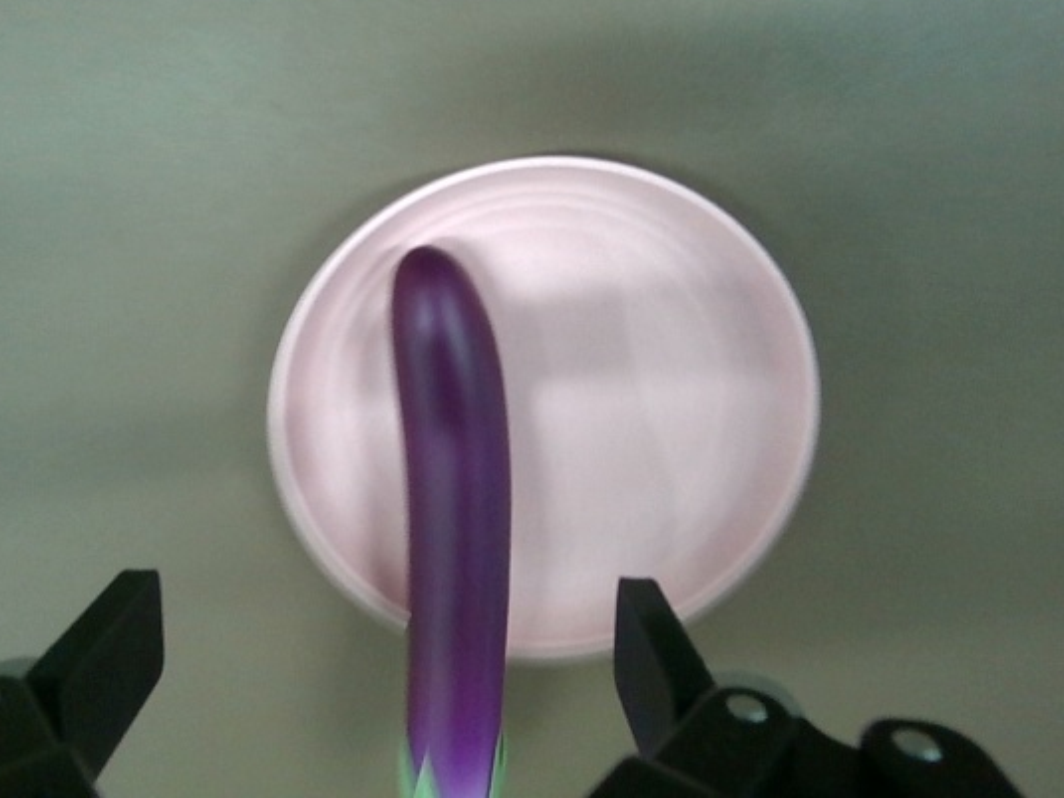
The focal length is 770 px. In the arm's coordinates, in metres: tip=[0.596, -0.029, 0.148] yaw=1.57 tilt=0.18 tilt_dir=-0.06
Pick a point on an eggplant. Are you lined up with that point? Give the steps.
Eggplant: pixel (456, 498)
Where the gripper would land: (409, 440)
Error right in the picture ≈ 0.015 m
Error up in the picture ≈ -0.017 m
Picture right, in the arm's axes = (cos(yaw), sin(yaw)) = (cos(1.57), sin(1.57)) = (0.001, 1.000)
Picture up, in the arm's axes = (-sin(yaw), cos(yaw)) = (-1.000, 0.001)
Move = error right × picture right + error up × picture up = 0.015 × (0.001, 1.000) + (-0.017) × (-1.000, 0.001) = (0.017, 0.015) m
Goal = tip + move = (0.596, -0.029) + (0.017, 0.015) = (0.613, -0.014) m
Distance to move = √(0.017² + 0.015²) = 0.023 m
Lined up (within 0.02 m)? 0.023 ≥ 0.02, so no
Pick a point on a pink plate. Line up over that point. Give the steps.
Pink plate: pixel (673, 402)
Where the gripper would land: (409, 440)
Error right in the picture ≈ 0.099 m
Error up in the picture ≈ -0.004 m
Picture right, in the arm's axes = (cos(yaw), sin(yaw)) = (cos(1.57), sin(1.57)) = (0.001, 1.000)
Picture up, in the arm's axes = (-sin(yaw), cos(yaw)) = (-1.000, 0.001)
Move = error right × picture right + error up × picture up = 0.099 × (0.001, 1.000) + (-0.004) × (-1.000, 0.001) = (0.004, 0.099) m
Goal = tip + move = (0.596, -0.029) + (0.004, 0.099) = (0.600, 0.070) m
Distance to move = √(0.004² + 0.099²) = 0.099 m
Lined up before moving (within 0.02 m)? 0.099 ≥ 0.02, so no
